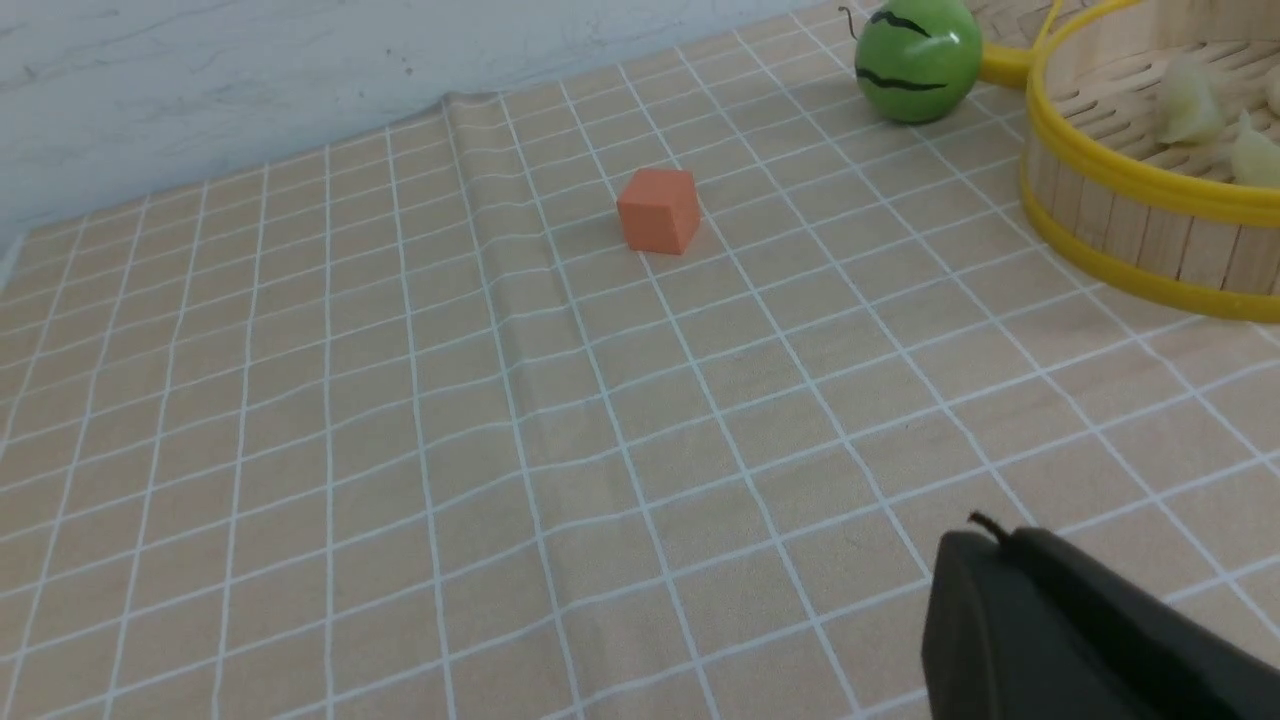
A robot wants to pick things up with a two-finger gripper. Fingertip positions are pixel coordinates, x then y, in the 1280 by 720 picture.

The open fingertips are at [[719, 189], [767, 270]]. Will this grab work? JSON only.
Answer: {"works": false, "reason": "misses"}

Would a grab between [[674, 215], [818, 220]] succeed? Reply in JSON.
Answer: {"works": false, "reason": "finger_hits_object"}

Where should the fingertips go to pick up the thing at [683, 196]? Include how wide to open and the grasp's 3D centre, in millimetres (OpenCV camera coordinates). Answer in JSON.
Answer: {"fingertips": [[594, 224], [734, 223]], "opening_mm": 87, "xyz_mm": [10, -88, 539]}

